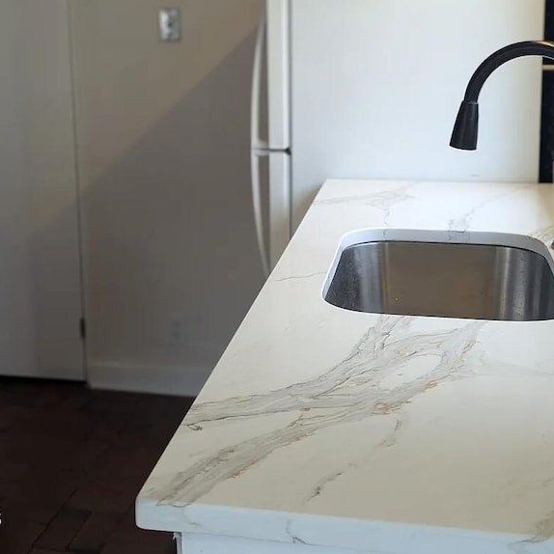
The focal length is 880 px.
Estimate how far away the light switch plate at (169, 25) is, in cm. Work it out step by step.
Edge pixels: (169, 8), (170, 42)
Actual size ≈ 11.9 cm
Size in the image = √((170 − 169)² + (42 − 8)²) = 34 px
Distance from the camera = focal length × actual size / size in the image = 880 × 11.9 / 34 = 308.0 cm
